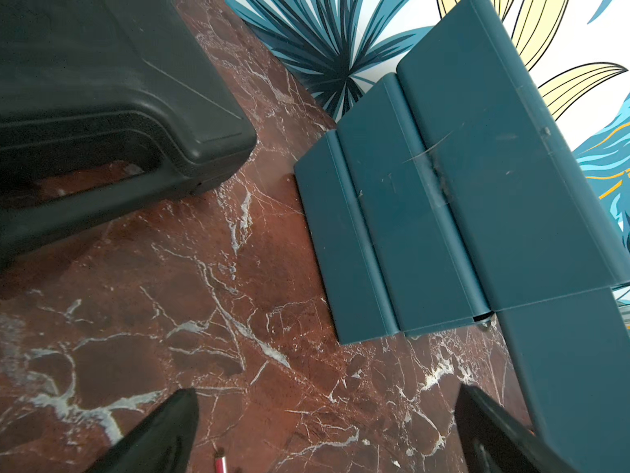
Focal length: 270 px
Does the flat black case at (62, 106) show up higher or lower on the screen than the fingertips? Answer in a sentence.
In the photo, the flat black case at (62, 106) appears higher than the fingertips.
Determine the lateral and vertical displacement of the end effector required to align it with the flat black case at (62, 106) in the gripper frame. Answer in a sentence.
The sideways and vertical offset from the gripper's axis to the flat black case at (62, 106) is 13.2 centimeters to the left and 8.4 centimeters up.
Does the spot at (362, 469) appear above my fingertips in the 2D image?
No.
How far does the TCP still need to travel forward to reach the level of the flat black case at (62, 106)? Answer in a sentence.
The fingertips would draw even with the flat black case at (62, 106) after a forward move of 8.9 centimeters.
